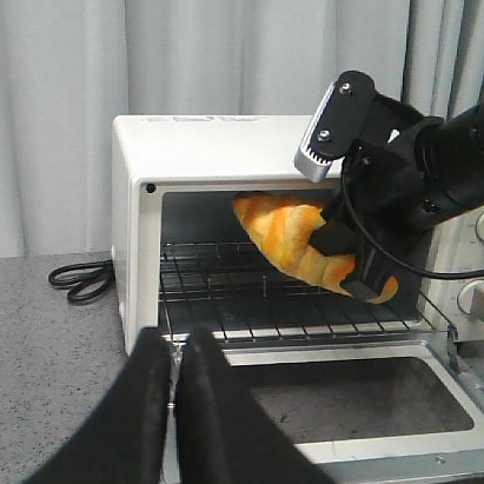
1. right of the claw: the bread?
yes
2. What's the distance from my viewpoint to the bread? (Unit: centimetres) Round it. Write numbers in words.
forty-six centimetres
